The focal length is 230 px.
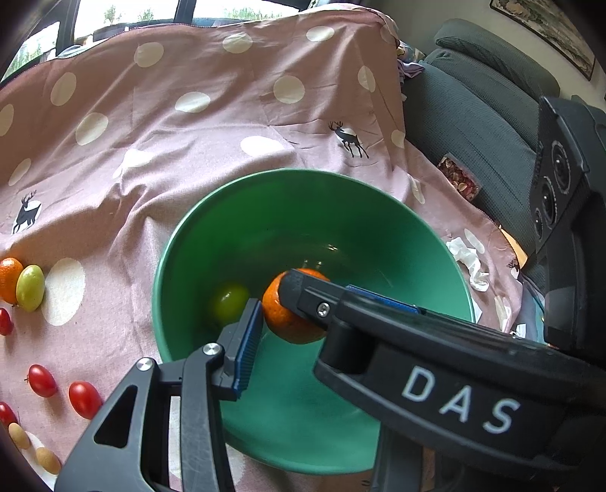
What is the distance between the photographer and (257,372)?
5.59 inches

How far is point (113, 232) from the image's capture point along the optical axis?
0.164m

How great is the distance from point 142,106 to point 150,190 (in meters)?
0.248

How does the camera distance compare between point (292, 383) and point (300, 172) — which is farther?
point (300, 172)

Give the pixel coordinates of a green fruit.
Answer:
[30,288]

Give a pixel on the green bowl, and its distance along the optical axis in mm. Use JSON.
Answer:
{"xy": [265, 178], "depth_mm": 166}

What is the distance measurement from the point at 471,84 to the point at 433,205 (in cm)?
53.7

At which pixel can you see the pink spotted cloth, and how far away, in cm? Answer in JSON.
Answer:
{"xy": [189, 151], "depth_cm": 27.4}

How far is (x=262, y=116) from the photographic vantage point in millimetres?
377

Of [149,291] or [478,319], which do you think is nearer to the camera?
[149,291]

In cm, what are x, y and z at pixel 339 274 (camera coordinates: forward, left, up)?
(21.3, -3.3, -2.5)

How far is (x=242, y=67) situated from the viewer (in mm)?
358

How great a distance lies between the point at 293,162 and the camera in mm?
315

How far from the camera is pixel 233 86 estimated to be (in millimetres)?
359

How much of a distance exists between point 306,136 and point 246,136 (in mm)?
117

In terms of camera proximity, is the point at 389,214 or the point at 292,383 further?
the point at 389,214

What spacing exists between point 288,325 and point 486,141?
2.209 ft

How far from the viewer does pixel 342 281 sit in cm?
21.1

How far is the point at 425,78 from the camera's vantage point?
511 millimetres

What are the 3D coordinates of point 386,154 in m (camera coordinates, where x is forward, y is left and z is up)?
(0.447, -0.177, 0.199)
